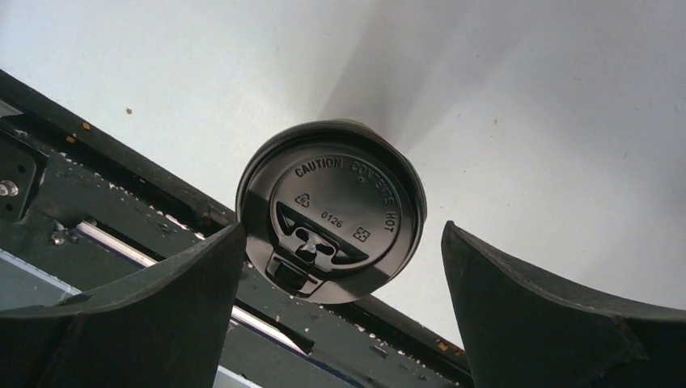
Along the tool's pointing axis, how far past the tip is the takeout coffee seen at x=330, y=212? 1.0 centimeters
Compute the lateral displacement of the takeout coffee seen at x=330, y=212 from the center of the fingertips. Left 0.5 centimeters
